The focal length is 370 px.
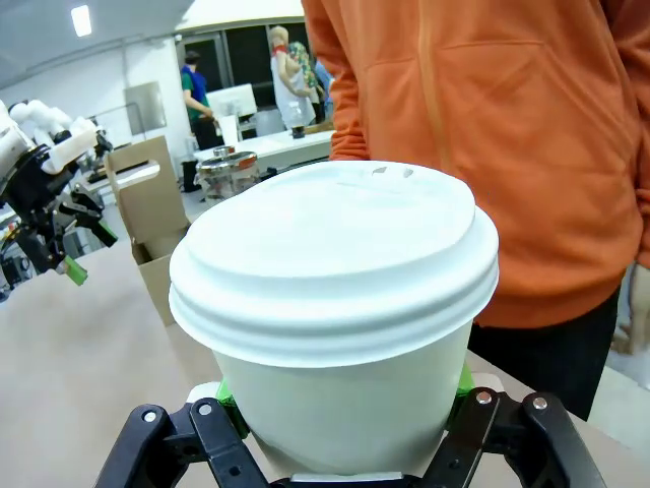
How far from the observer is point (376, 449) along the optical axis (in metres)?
0.087

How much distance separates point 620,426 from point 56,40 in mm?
5980

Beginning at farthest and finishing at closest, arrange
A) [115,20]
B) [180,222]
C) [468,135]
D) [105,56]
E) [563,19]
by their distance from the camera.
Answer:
[105,56] → [115,20] → [180,222] → [468,135] → [563,19]

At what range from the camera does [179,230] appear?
1.671 ft

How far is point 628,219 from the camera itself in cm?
26.0

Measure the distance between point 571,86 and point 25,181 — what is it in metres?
0.568

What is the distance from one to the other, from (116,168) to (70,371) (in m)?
0.272

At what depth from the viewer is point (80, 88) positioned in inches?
174.25

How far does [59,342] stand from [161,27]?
581.5 cm

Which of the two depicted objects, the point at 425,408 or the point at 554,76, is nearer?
the point at 425,408

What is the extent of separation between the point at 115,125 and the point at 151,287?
5815 mm

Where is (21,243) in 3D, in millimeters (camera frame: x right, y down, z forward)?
(-358, -9, 332)

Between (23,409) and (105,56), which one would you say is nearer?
(23,409)

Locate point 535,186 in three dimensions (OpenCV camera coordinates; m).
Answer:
(0.175, -0.054, 0.271)

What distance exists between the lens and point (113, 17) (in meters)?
3.333

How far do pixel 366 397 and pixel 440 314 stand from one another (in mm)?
24

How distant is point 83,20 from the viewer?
2916mm

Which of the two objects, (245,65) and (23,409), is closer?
(23,409)

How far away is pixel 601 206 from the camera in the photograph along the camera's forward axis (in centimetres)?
25.4

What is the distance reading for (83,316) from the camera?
0.493m

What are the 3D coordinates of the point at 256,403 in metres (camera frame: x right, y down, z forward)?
(-0.017, 0.037, 0.085)

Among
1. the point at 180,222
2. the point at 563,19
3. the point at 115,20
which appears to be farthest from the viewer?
the point at 115,20

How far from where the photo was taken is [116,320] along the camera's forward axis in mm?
474
